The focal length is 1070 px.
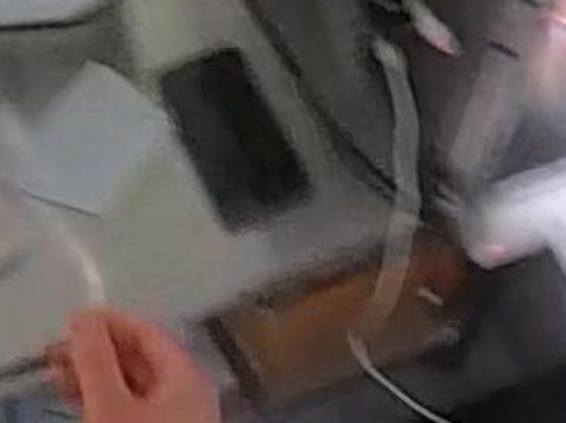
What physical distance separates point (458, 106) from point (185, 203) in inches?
9.11

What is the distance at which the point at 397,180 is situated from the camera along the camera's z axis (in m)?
0.833

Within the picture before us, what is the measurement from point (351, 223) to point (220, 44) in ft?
0.645

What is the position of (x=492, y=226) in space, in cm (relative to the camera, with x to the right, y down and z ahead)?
(16.6, 1.2, 84.8)

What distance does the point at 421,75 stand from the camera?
85.7 centimetres

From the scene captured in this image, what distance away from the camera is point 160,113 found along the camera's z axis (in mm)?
888

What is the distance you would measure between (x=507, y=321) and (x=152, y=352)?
2.873 feet

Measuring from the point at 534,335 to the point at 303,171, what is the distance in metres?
0.576

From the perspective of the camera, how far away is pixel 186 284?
0.863m

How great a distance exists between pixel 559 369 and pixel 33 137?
73.4 cm

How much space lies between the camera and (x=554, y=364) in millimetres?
1312

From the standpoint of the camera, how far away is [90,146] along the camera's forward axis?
2.914ft

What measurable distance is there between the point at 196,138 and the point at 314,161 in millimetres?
101

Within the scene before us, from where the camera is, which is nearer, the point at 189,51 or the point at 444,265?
the point at 189,51

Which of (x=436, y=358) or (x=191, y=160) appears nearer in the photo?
(x=191, y=160)

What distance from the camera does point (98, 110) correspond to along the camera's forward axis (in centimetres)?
89.6

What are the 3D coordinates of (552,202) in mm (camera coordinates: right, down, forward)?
(210, -7, 837)

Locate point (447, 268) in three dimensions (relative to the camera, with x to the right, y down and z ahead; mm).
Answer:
(205, 72, 1333)

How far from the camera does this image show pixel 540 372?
132.3 centimetres

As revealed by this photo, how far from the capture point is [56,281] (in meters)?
0.802
